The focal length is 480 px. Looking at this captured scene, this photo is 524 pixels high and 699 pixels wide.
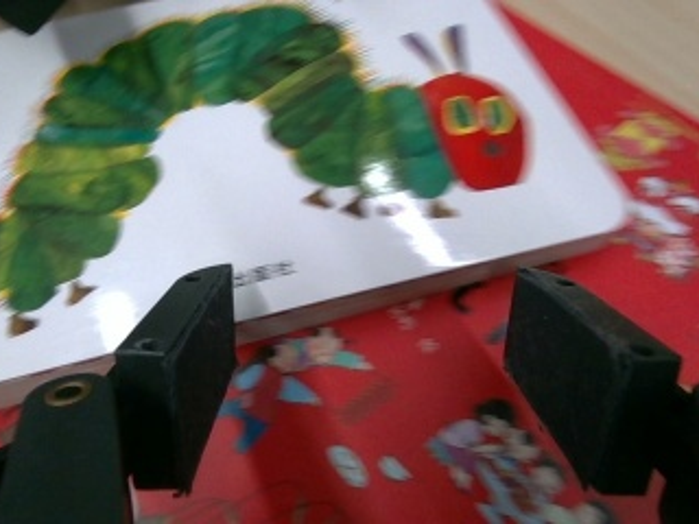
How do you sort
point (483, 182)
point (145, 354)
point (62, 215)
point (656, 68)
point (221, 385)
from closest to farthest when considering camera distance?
point (145, 354) < point (221, 385) < point (62, 215) < point (483, 182) < point (656, 68)

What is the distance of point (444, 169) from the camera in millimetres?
125

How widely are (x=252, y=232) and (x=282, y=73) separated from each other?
68mm

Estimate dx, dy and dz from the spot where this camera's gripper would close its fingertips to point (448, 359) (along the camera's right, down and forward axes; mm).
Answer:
(20, 16, 0)

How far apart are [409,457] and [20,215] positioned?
0.333ft

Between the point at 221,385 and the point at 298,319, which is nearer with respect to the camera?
the point at 221,385

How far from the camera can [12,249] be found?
0.097 metres

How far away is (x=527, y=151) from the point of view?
12.9 centimetres

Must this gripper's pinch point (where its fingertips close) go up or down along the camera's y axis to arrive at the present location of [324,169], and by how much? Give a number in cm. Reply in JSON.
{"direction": "up", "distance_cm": 2.9}

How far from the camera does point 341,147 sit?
0.119 m

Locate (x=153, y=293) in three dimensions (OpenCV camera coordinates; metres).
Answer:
(-0.039, 0.006, 0.092)

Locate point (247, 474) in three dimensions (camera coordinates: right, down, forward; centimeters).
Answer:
(-2.2, 4.6, 10.2)

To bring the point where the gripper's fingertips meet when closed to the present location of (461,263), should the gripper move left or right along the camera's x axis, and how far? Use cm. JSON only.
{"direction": "right", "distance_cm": 2.3}

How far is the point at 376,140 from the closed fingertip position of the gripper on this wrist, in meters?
0.042

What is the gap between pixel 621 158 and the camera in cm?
14.0

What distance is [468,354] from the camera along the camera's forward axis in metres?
0.113

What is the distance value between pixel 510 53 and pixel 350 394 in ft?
0.373

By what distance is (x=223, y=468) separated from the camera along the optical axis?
10.3cm

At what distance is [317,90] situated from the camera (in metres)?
0.138

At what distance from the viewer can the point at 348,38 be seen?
148 millimetres

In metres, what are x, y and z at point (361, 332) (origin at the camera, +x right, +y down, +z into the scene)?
(0.003, 0.017, 0.117)

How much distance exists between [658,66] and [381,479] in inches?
6.69

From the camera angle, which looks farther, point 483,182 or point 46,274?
point 483,182

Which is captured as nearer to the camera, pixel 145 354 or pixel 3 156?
pixel 145 354

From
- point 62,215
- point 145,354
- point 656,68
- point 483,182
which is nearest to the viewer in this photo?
point 145,354
